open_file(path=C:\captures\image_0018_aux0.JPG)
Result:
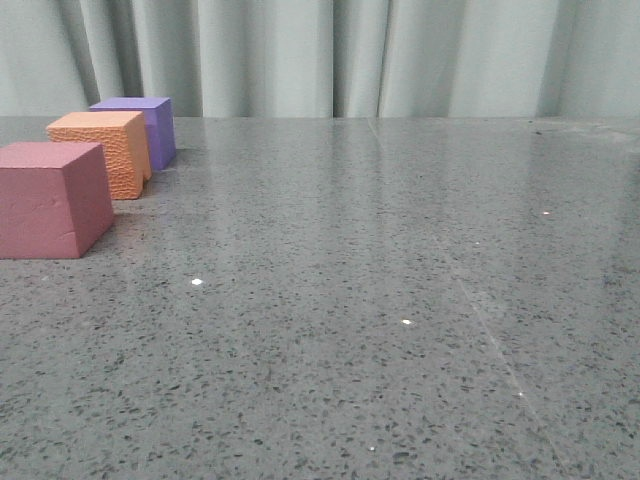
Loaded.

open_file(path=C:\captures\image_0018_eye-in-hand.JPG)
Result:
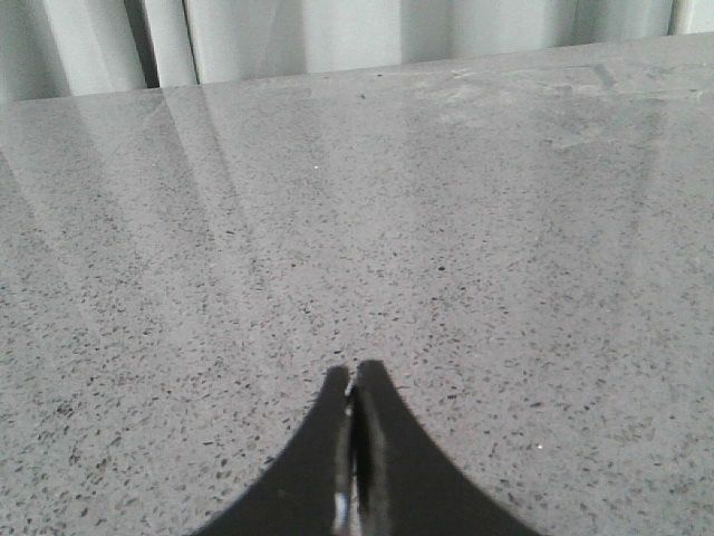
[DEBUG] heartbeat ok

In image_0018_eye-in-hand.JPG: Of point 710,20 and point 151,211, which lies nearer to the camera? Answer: Point 151,211
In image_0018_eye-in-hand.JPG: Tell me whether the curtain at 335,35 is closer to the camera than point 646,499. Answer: No
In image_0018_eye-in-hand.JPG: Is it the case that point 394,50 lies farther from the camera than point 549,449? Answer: Yes
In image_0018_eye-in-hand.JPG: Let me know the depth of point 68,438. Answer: 19.6cm
